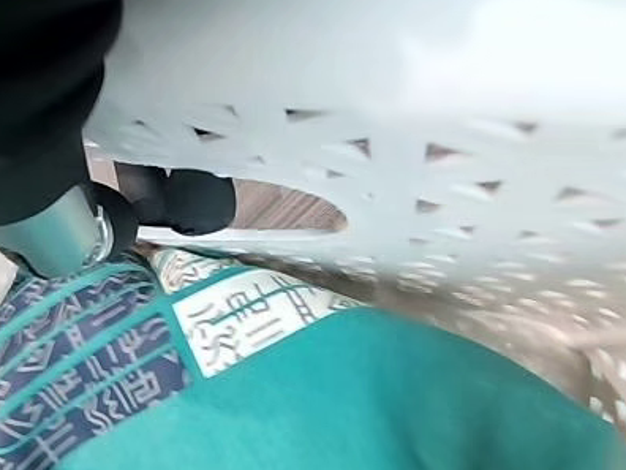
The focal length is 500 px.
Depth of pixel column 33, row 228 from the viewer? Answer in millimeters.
Somewhere near 69 millimeters.

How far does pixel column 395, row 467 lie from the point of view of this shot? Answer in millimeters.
98 millimeters, roughly.

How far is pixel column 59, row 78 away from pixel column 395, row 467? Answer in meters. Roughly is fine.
I get 0.09 meters.

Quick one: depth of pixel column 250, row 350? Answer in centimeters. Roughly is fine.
It's about 11 centimeters away.

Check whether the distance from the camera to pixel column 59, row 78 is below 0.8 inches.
no

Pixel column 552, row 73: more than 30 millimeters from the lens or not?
yes

